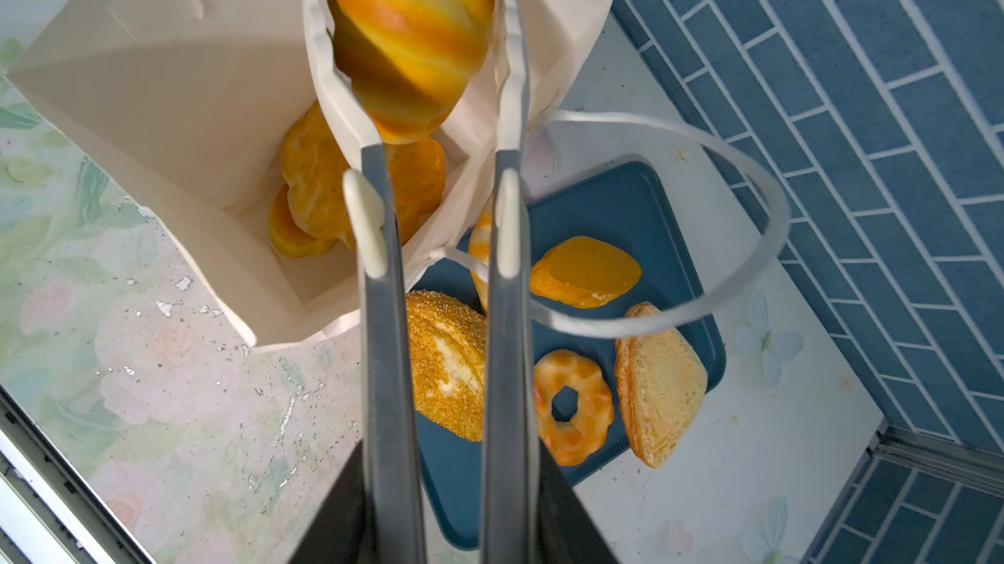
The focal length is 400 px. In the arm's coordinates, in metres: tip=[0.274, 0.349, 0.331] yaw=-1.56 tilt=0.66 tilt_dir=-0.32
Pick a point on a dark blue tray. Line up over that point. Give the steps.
Dark blue tray: at (613, 208)
Where the gripper would land: (439, 457)
Error right in the picture ≈ 0.296 m
Error up in the picture ≈ 0.130 m
Picture right, in the arm's axes = (cos(yaw), sin(yaw)) = (cos(-1.56), sin(-1.56)) = (0.011, -1.000)
Picture up, in the arm's axes = (-sin(yaw), cos(yaw)) = (1.000, 0.011)
Move = error right * picture right + error up * picture up = 0.296 * (0.011, -1.000) + 0.130 * (1.000, 0.011) = (0.133, -0.295) m
New position = tip + move = (0.274, 0.349) + (0.133, -0.295) = (0.407, 0.054) m
Distance to move = sqrt(0.133^2 + (-0.295)^2) = 0.324 m
Lined up already (within 0.02 m)? 0.324 >= 0.02, so no
